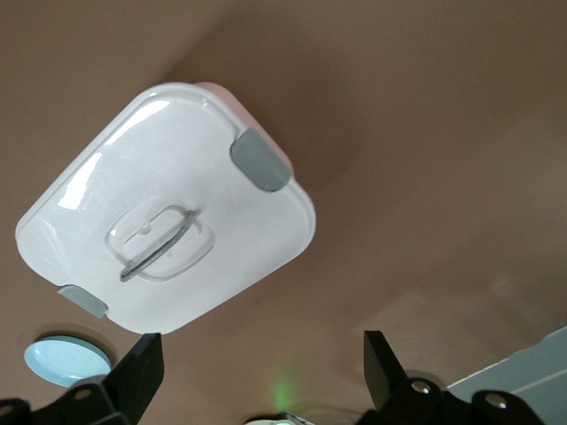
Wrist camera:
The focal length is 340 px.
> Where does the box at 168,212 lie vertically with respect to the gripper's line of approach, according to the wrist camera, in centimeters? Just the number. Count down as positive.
-3.6
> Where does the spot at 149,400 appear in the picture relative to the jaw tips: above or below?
below
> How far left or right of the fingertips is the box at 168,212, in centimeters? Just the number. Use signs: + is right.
-11.4
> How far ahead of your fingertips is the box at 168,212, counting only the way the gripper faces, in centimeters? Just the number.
21.5
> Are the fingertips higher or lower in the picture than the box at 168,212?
lower
